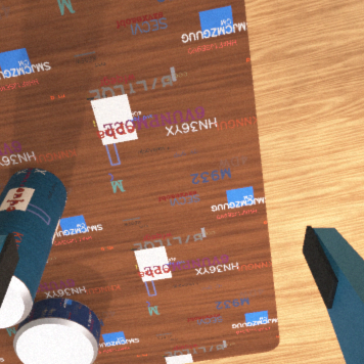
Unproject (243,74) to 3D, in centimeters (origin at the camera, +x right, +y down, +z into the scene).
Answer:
(4.8, -8.4, 35.0)

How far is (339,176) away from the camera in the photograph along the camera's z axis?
403 millimetres

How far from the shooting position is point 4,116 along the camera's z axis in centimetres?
35.8

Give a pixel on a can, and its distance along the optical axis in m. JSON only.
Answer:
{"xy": [33, 230], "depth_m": 0.316}

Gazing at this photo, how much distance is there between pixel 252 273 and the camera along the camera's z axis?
1.497 ft

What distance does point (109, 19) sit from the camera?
0.32 metres

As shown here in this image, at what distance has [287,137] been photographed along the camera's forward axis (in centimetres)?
38.1

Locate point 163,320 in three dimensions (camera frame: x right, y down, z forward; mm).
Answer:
(-21, 148, 486)

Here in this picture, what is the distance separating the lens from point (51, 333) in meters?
0.44

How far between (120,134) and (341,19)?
0.628ft

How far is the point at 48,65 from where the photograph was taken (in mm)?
339

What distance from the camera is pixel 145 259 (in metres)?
0.44
